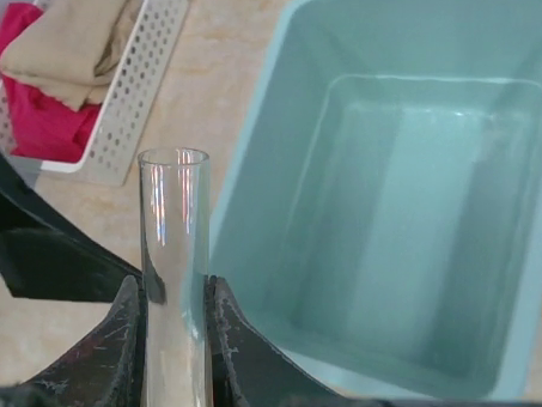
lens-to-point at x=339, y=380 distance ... 31.7 cm
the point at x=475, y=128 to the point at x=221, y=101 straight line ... 27.2 cm
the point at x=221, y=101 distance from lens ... 61.1 cm
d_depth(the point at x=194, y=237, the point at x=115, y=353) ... 5.5 cm
